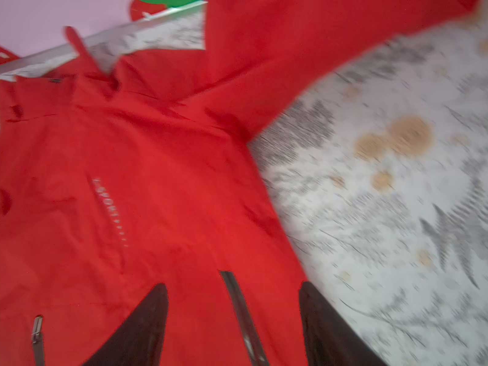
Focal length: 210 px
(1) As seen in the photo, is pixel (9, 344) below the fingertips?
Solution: Yes.
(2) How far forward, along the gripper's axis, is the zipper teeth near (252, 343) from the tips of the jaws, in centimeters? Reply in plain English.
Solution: For the fingertips to be even with the zipper teeth near (252, 343), the arm must advance 6.8cm.
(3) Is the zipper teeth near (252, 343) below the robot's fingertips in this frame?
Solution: Yes.
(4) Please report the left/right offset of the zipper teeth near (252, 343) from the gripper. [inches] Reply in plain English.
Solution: The left/right displacement of the zipper teeth near (252, 343) relative to the tool tip is 0.9in to the right.
